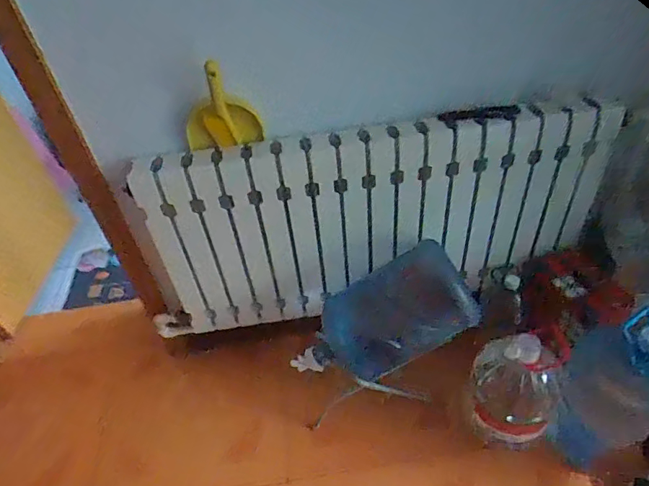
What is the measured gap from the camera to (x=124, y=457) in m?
1.347

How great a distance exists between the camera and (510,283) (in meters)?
1.413

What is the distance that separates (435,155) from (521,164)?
0.241 metres

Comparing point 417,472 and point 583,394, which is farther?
point 417,472

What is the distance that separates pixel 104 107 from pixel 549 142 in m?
1.044

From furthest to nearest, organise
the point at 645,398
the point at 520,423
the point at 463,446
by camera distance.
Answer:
1. the point at 463,446
2. the point at 520,423
3. the point at 645,398

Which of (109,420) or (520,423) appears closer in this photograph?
(520,423)

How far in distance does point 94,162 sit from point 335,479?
104.5 cm

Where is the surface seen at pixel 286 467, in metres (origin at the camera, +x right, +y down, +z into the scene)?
(-0.112, 0.661, 1.372)

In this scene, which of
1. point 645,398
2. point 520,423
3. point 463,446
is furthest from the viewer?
point 463,446

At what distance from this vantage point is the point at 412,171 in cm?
115.7

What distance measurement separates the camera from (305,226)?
1228mm

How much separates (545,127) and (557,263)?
44.6 cm

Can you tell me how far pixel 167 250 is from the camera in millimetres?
1243

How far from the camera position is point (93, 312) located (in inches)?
67.29

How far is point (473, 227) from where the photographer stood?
1.318m

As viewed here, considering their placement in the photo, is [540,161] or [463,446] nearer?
[540,161]

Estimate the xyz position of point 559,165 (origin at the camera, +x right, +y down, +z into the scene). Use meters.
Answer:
(0.605, -0.198, 1.228)

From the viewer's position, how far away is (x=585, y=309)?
4.164ft

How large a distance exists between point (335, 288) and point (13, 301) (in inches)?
62.42

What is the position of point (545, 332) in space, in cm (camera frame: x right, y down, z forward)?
(59.4, 24.1, 127.1)

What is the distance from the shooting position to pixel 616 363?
1.112m

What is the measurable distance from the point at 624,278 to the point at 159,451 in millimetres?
1454
